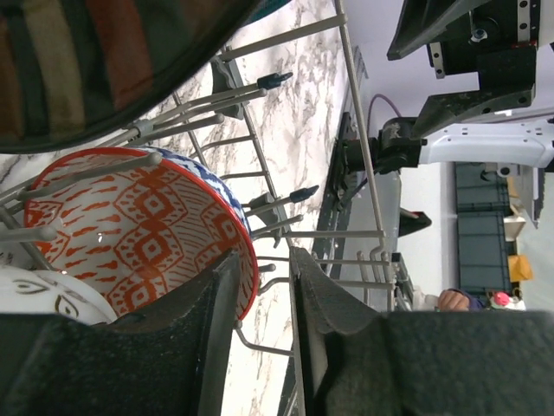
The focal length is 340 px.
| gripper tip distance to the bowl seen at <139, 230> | 7.4 cm |
